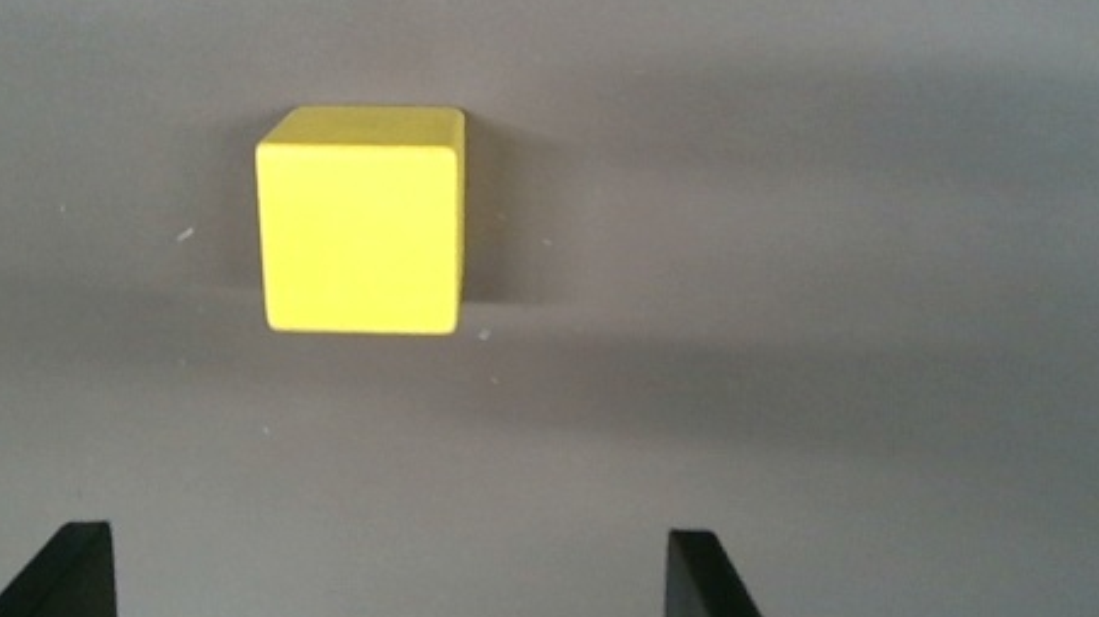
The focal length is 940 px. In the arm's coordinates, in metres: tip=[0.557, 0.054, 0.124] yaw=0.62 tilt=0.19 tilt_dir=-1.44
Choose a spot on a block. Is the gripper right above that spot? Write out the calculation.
Block: pixel (361, 183)
Where the gripper would land: (458, 288)
Offset right in the image ≈ -0.020 m
Offset up in the image ≈ 0.045 m
Image right, in the arm's axes = (cos(yaw), sin(yaw)) = (cos(0.62), sin(0.62)) = (0.814, 0.581)
Image up, in the arm's axes = (-sin(yaw), cos(yaw)) = (-0.581, 0.814)
Move = offset right * image right + offset up * image up = -0.020 * (0.814, 0.581) + 0.045 * (-0.581, 0.814) = (-0.042, 0.025) m
New position = tip + move = (0.557, 0.054) + (-0.042, 0.025) = (0.515, 0.079) m
Length of the move = sqrt((-0.042)^2 + 0.025^2) = 0.049 m
Lined up (within 0.02 m)? 0.049 >= 0.02, so no
